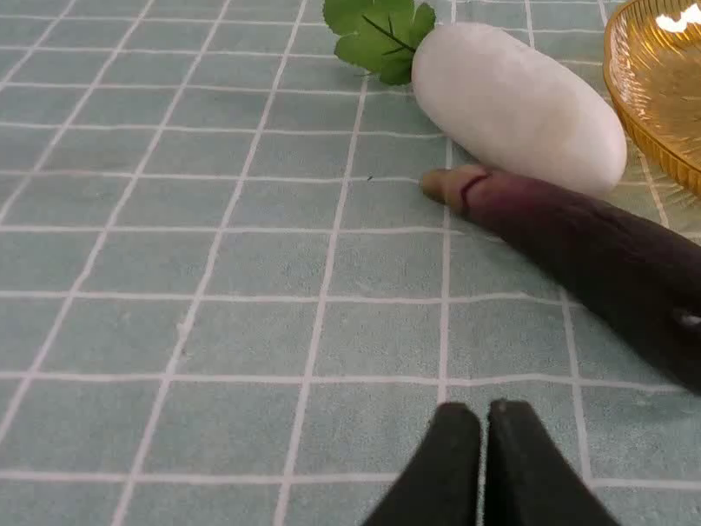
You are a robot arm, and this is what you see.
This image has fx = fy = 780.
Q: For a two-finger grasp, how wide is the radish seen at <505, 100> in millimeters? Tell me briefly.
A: The true width of the radish seen at <505, 100> is 52 mm.
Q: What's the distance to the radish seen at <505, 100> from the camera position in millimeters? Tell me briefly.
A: From the viewpoint of this photo, the radish seen at <505, 100> is 329 mm away.
